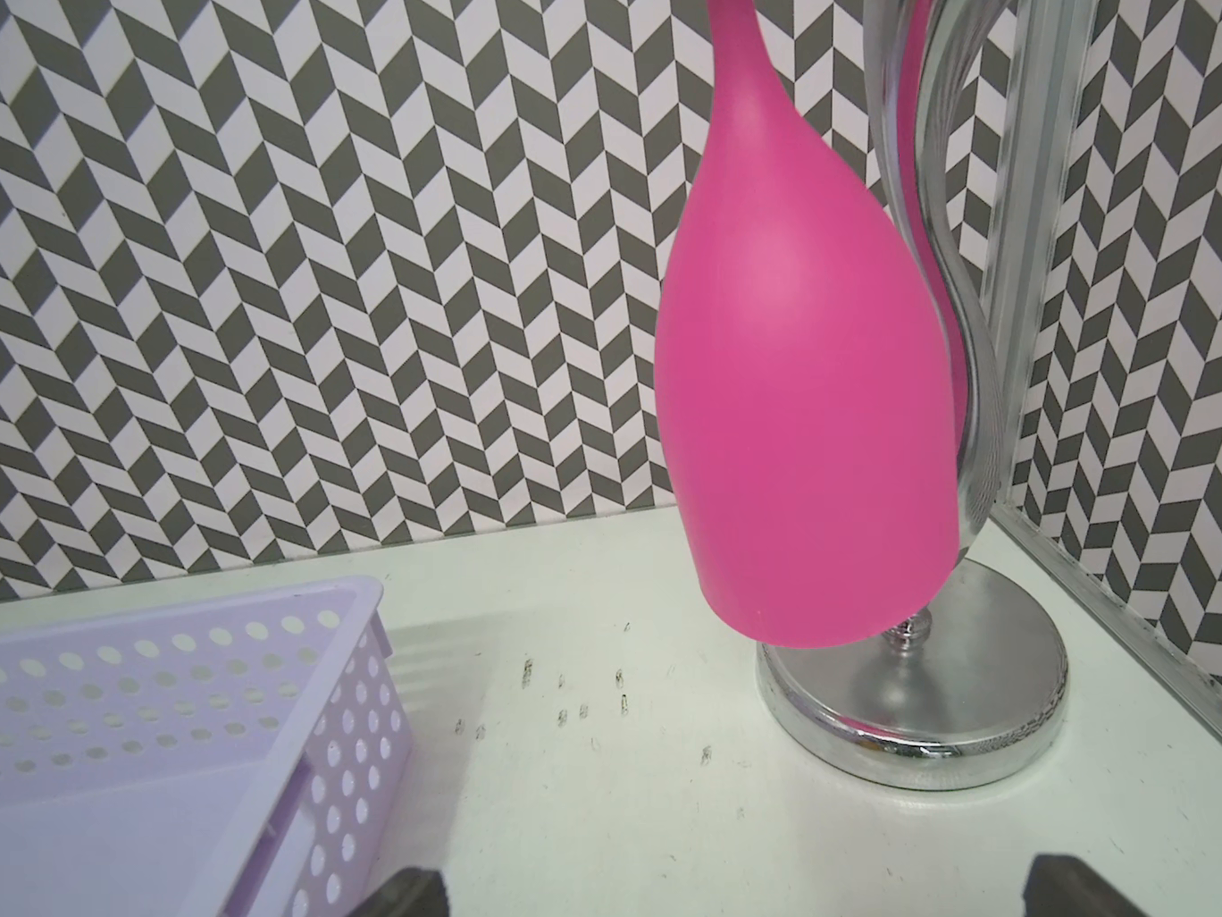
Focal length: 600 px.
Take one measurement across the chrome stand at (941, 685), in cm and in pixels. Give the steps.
Real size ≈ 13.6 cm
Opposite edges: (802, 746), (1059, 635)
Apparent size = √((1059 − 802)² + (746 − 635)²) = 280 px
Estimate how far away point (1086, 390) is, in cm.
42.0
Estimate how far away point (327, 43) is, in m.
0.341
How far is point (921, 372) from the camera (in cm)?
13.2
